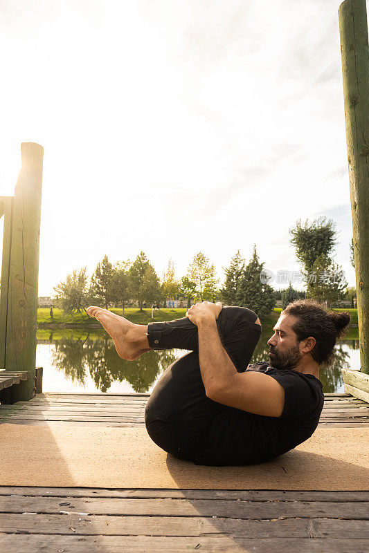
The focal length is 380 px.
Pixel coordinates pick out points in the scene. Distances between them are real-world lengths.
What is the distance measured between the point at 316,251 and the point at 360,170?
35.0 m

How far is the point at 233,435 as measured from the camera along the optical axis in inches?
72.9

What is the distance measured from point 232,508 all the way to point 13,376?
264 centimetres

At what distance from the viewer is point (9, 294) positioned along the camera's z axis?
3.91 meters

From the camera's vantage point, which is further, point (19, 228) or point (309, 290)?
point (309, 290)

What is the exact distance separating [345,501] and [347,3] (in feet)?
14.8

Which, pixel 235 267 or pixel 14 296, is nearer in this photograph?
pixel 14 296

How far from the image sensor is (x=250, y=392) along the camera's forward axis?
1563 mm

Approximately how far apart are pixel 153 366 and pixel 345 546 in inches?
389

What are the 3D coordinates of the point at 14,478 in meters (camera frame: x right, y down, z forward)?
(-0.82, 0.98, 1.82)

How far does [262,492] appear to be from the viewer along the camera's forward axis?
1.71 meters

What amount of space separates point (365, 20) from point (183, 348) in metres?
4.05

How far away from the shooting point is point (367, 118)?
3.84 meters

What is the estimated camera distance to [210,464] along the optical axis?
2.01 metres

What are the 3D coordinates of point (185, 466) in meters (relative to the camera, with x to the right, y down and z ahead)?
(0.01, 1.01, 2.01)

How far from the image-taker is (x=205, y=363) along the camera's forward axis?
1.60 metres

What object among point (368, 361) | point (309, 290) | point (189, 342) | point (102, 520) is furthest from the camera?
point (309, 290)

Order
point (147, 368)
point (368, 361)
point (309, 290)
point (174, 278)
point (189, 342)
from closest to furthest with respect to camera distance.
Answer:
1. point (189, 342)
2. point (368, 361)
3. point (147, 368)
4. point (309, 290)
5. point (174, 278)

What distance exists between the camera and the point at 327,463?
2086 millimetres

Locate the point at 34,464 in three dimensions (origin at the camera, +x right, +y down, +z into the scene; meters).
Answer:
(-0.81, 1.01, 2.03)

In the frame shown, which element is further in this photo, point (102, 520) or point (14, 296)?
point (14, 296)

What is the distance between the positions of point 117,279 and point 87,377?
93.5 feet

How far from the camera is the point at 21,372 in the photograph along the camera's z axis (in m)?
3.70
